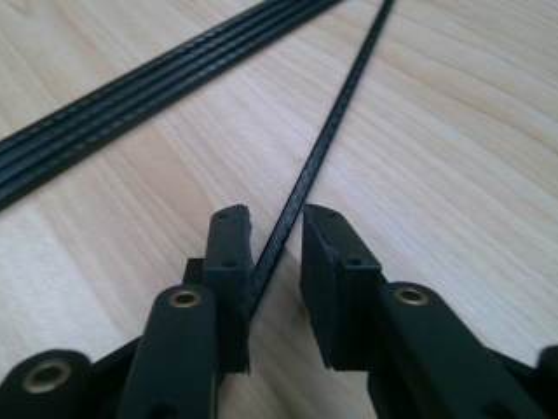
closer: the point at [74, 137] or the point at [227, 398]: The point at [227, 398].
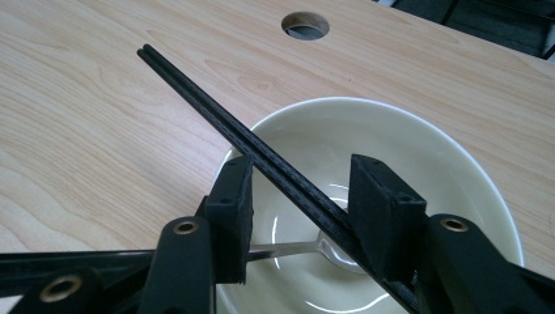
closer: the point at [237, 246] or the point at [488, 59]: The point at [237, 246].
